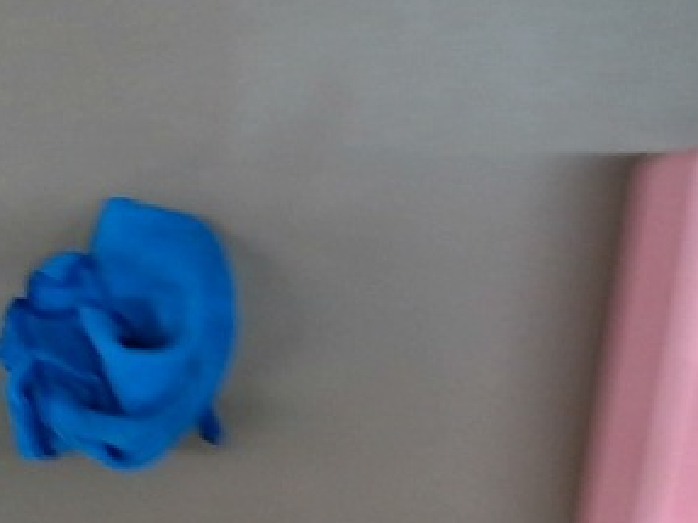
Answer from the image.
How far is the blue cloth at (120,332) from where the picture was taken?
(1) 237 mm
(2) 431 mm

2

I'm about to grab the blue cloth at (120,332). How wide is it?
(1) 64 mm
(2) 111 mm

2

